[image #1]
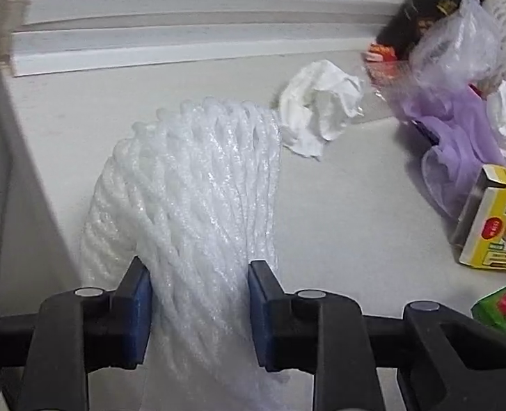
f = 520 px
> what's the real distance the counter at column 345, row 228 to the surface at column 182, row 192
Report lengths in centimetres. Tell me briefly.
Straight line: 20.9 centimeters.
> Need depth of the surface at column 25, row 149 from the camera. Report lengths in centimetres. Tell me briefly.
Its depth is about 25.6 centimeters.
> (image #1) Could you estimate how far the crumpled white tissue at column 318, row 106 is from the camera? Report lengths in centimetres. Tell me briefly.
That's 34.5 centimeters.
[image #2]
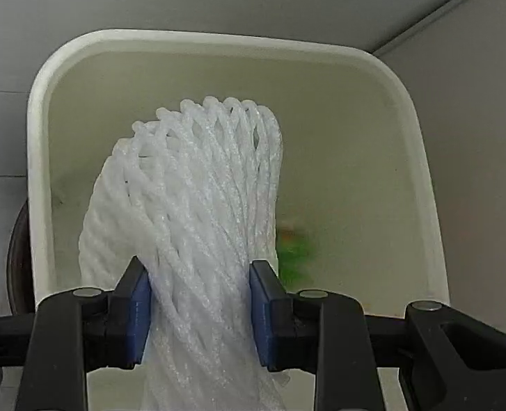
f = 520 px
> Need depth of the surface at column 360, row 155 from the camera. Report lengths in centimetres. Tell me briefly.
Looks like 31.2 centimeters.
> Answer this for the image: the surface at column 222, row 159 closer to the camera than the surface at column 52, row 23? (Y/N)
Y
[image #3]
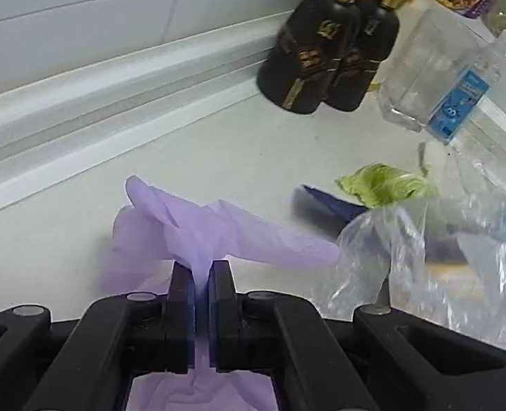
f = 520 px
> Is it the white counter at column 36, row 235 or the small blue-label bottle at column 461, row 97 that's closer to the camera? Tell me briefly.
Looks like the white counter.
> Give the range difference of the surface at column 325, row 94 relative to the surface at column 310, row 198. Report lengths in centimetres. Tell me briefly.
The gap is 9.0 centimeters.
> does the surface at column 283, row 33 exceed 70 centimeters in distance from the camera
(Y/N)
N
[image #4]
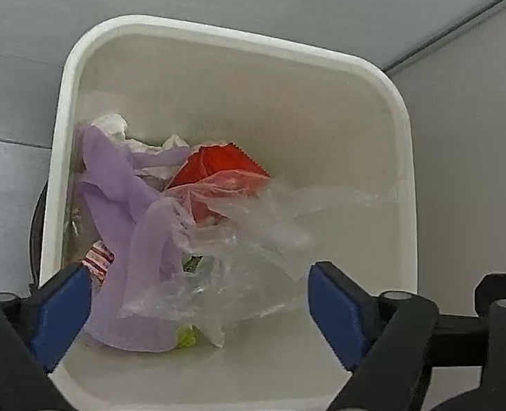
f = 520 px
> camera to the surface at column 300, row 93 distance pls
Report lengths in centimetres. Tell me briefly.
I'd say 35.5 centimeters.
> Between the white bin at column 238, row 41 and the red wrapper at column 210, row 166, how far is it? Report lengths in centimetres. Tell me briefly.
Estimated: 11.9 centimeters.
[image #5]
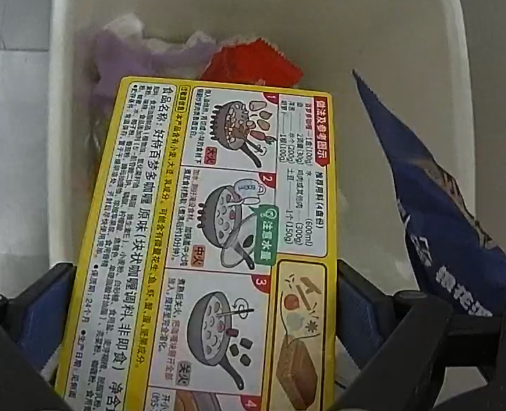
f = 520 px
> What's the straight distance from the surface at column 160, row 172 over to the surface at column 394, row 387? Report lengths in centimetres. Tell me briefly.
About 8.1 centimeters.
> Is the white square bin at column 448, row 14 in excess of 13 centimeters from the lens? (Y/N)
Y
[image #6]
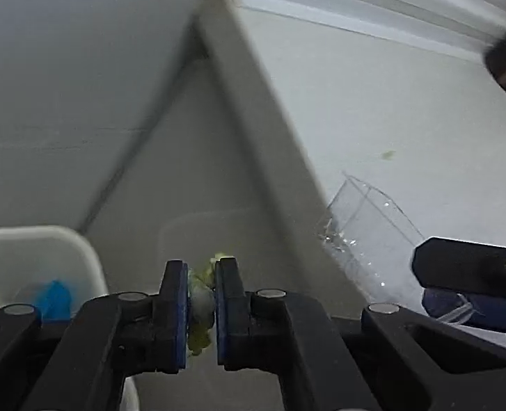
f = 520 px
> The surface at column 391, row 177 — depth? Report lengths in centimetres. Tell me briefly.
The depth is 29.4 centimeters.
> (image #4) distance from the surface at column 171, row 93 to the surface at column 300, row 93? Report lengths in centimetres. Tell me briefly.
Approximately 9.6 centimeters.
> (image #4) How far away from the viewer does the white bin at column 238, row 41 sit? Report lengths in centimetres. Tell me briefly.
Somewhere near 30.5 centimeters.
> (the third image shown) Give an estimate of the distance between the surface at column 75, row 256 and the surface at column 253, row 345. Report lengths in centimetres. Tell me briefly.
About 21.1 centimeters, straight-line.
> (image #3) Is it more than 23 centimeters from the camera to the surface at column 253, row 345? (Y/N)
N
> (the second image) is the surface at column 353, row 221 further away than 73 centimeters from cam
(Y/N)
N
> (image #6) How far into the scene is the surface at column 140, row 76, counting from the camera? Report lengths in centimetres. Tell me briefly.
It's about 38.0 centimeters away.
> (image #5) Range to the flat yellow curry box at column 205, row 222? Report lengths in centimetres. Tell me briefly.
The flat yellow curry box at column 205, row 222 sits about 12.4 centimeters away.
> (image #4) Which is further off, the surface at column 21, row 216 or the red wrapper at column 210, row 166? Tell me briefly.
The surface at column 21, row 216, by depth.
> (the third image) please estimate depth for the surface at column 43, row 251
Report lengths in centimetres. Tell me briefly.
Somewhere near 27.1 centimeters.
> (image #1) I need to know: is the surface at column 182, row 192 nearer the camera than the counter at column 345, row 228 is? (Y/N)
Y
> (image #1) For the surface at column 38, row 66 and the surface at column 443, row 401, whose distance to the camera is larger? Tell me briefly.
The surface at column 38, row 66 sits farther back.
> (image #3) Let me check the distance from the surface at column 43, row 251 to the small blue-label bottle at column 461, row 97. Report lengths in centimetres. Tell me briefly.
Approximately 43.4 centimeters.
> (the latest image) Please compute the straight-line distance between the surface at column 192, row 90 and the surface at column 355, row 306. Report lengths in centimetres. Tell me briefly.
Around 20.3 centimeters, point to point.
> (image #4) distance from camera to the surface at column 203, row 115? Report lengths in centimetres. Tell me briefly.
Roughly 39.2 centimeters from the viewpoint.
